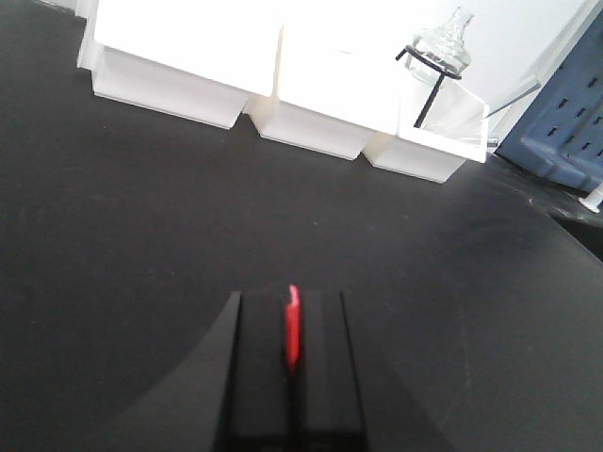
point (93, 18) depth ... 369 millimeters
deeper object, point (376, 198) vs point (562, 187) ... Point (562, 187)
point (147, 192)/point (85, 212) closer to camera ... Point (85, 212)
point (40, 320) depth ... 212 millimeters
